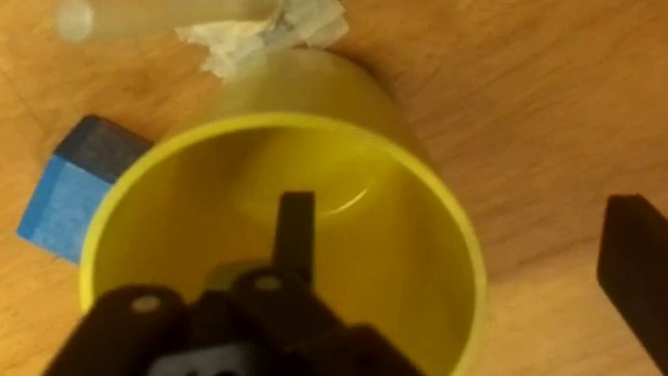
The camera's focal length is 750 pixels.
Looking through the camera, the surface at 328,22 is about 205 millimeters away.
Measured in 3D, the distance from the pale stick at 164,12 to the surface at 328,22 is 75 millimeters.
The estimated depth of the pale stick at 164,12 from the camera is 137 millimeters.
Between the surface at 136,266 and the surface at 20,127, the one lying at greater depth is the surface at 20,127.
